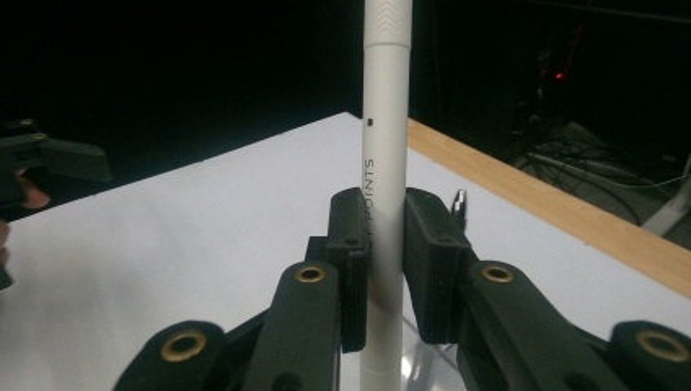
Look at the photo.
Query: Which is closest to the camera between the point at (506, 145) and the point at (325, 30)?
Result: The point at (325, 30)
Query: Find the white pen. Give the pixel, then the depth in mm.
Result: (383, 163), 84 mm
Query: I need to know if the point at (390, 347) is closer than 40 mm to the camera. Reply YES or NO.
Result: NO
